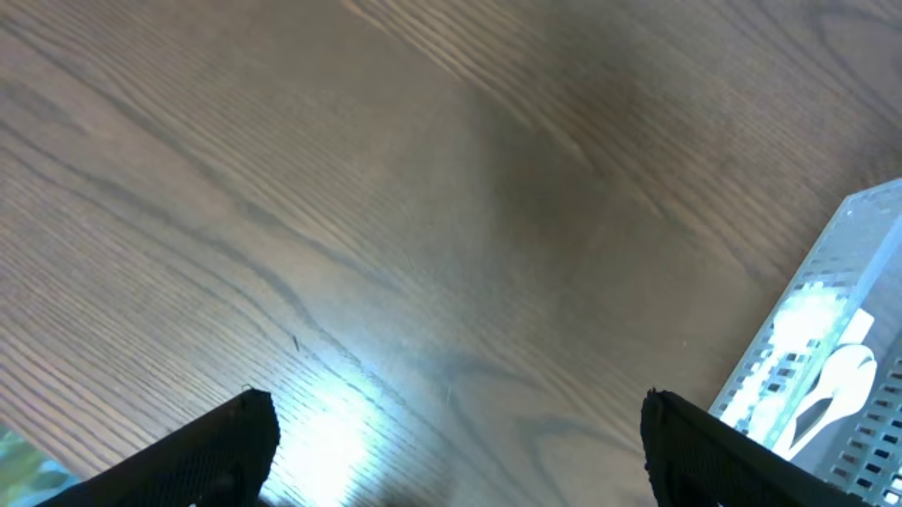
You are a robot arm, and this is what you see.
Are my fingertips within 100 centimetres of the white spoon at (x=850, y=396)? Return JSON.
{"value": true}
